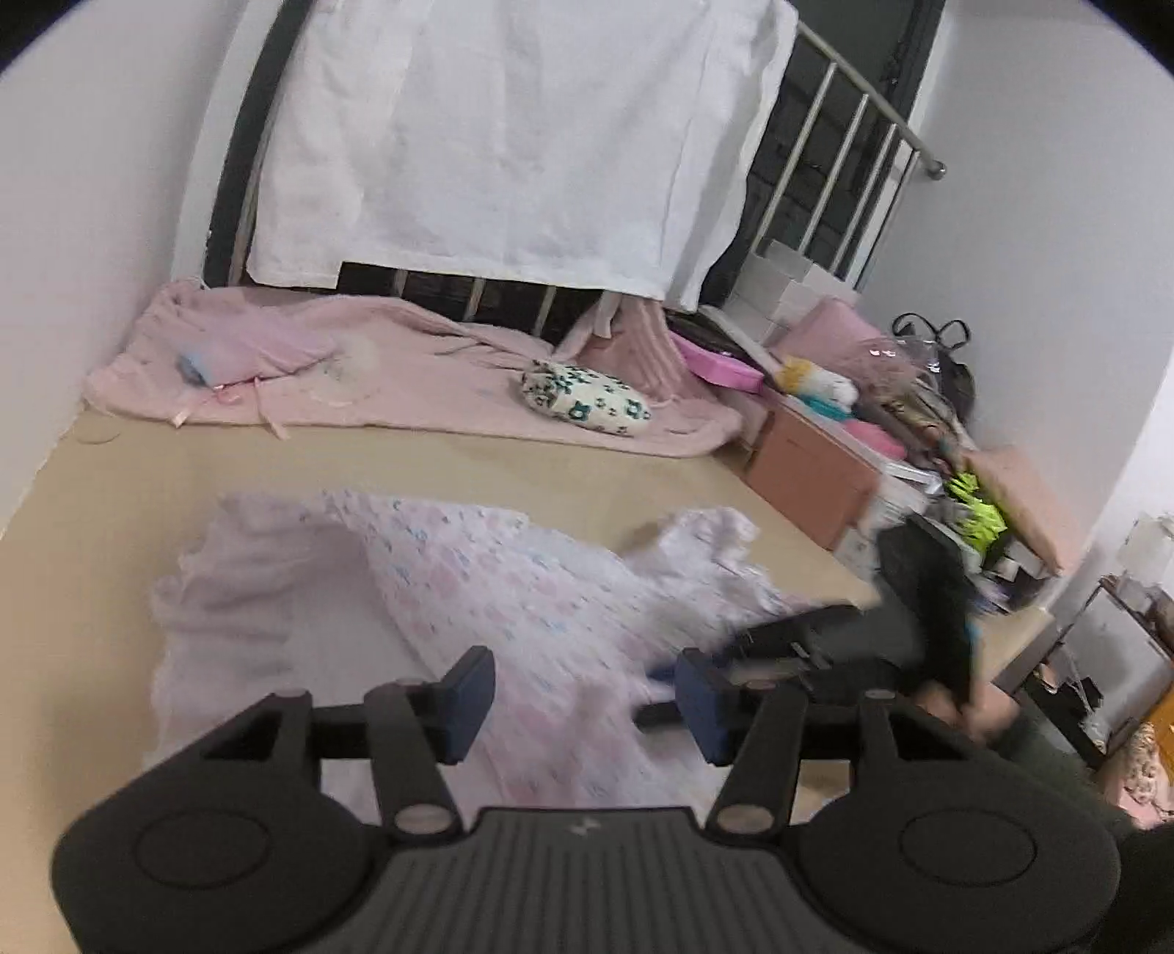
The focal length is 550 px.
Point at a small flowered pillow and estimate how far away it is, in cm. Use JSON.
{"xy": [585, 398], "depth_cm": 67.5}
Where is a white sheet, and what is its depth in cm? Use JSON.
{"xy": [507, 133], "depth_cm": 63.2}
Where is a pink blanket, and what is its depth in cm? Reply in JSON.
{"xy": [441, 375], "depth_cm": 66.9}
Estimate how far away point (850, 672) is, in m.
0.258
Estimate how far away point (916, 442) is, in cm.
70.6
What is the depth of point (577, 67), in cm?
59.6
